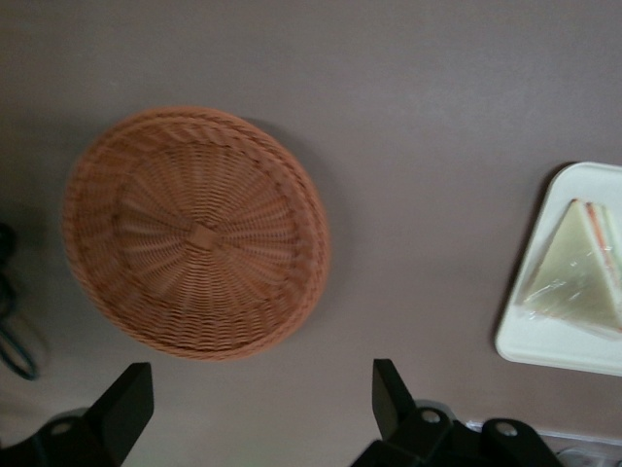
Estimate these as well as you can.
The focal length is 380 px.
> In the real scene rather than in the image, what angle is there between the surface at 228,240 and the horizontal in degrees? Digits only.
1
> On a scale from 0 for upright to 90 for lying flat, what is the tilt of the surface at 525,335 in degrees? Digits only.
88
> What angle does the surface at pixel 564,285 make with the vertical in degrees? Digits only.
89
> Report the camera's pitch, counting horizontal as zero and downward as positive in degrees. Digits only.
72
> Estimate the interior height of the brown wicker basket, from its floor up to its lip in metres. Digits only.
0.045
